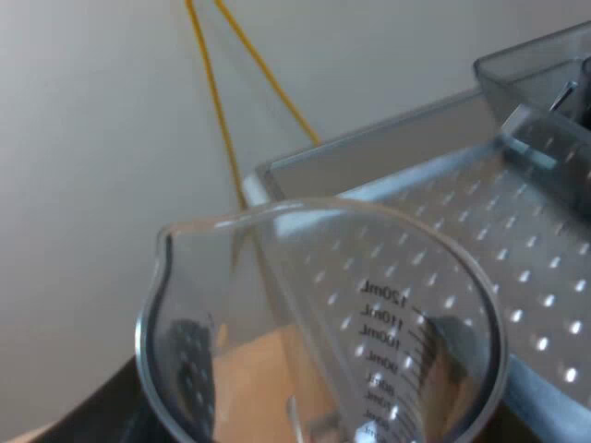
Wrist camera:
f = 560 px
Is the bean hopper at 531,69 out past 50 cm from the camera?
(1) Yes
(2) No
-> 2
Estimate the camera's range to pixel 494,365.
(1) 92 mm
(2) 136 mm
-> 1
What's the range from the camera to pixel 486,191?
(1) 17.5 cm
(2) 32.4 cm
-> 2
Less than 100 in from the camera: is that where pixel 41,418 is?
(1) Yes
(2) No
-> 1
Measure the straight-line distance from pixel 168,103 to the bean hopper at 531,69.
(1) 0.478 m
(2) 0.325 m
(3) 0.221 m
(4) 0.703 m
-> 4
